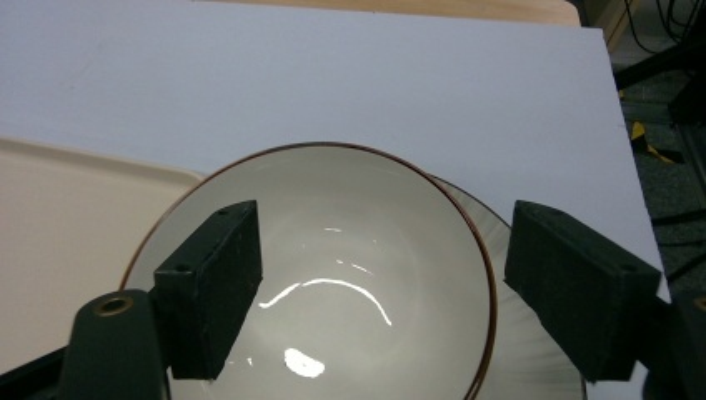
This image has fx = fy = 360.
Out of the spot at pixel x=277, y=65 and the spot at pixel x=460, y=147, closest to the camera is the spot at pixel x=460, y=147.
Along the camera's viewing axis, the spot at pixel x=585, y=82 is 26.1 cm out.
The spot at pixel x=390, y=282 lies at a distance from the spot at pixel x=383, y=104 of about 14.4 cm.
